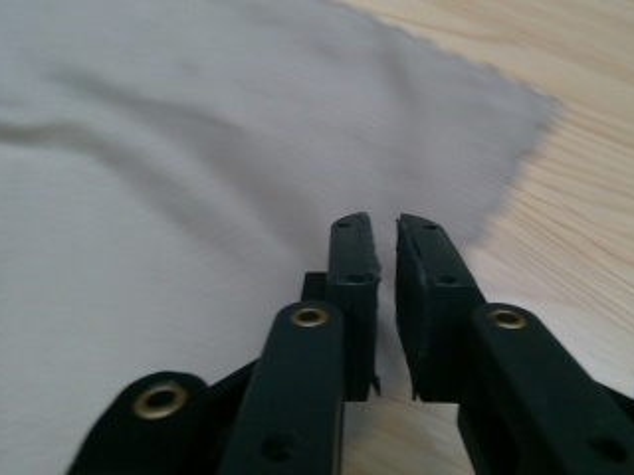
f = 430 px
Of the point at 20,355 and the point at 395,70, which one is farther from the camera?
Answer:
point at 395,70
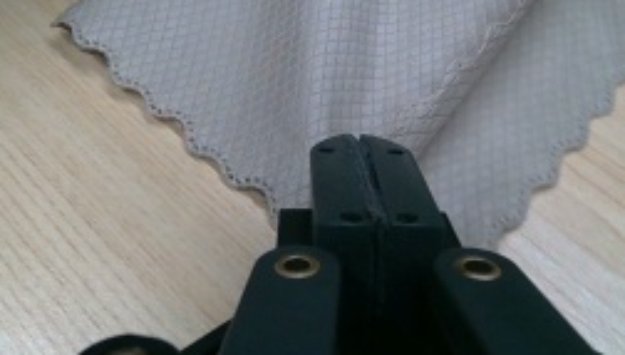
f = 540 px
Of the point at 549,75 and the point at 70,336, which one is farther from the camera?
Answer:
point at 549,75
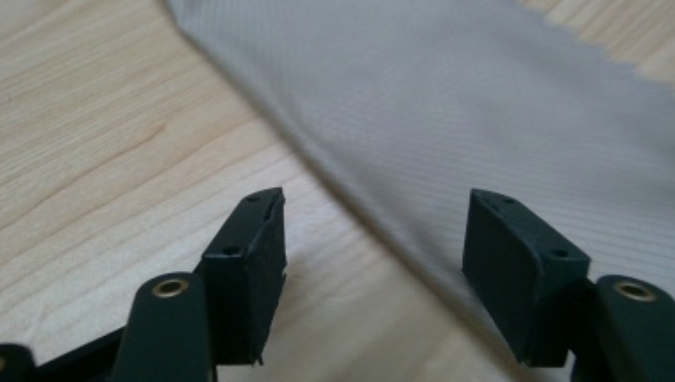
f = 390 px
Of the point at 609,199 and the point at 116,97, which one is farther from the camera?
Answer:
point at 116,97
